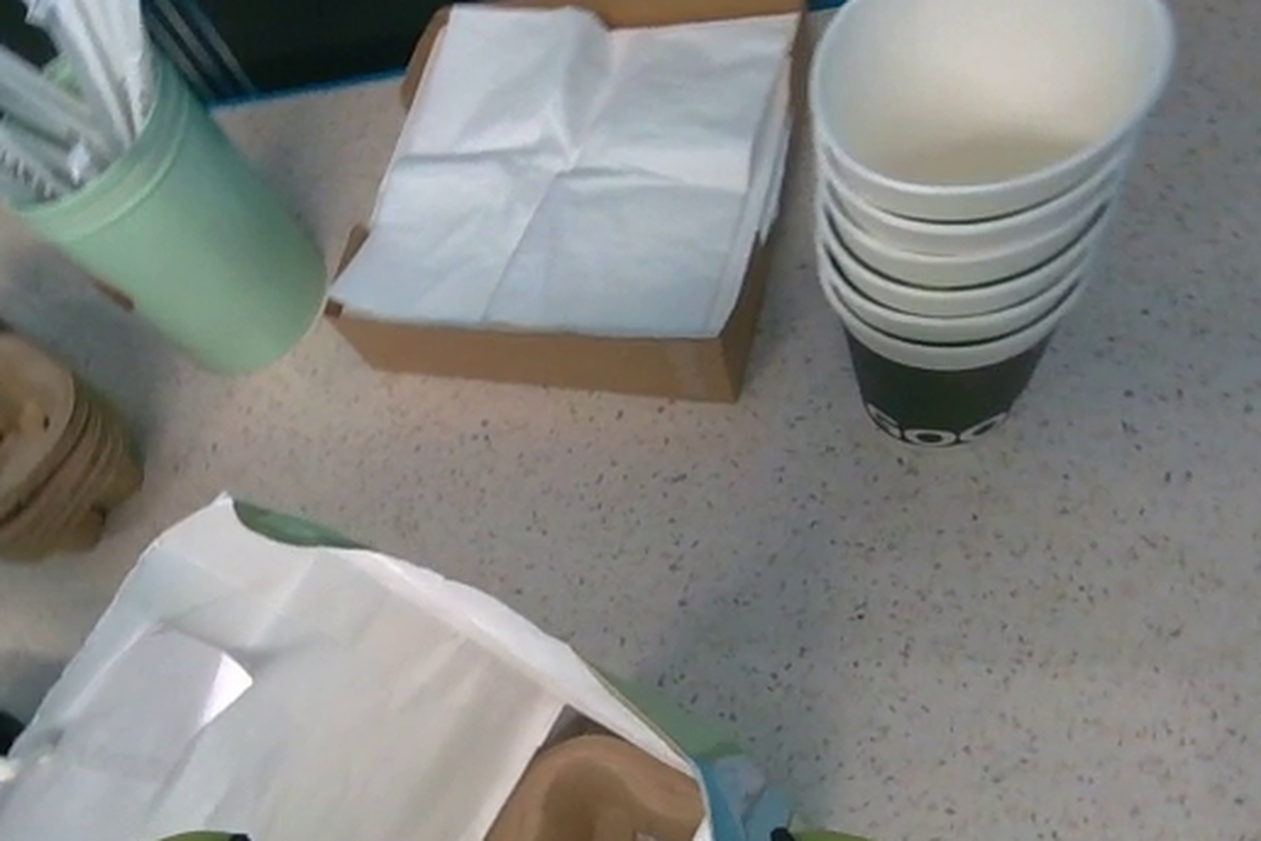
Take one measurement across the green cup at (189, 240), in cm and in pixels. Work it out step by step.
Physical size ≈ 9.6 cm
Edge pixels: (133, 300), (256, 171)
Size in pixels = √((256 − 133)² + (300 − 171)²) = 178 px
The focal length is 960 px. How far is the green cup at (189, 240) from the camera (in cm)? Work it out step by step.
Depth = focal length × physical size / size in pixels = 960 × 9.6 / 178 = 51.8 cm
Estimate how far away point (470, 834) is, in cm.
37.4
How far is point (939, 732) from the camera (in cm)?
37.4
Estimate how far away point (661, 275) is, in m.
0.443
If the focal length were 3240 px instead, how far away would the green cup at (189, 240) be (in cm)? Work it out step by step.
Depth = focal length × physical size / size in pixels = 3240 × 9.6 / 178 = 174.7 cm
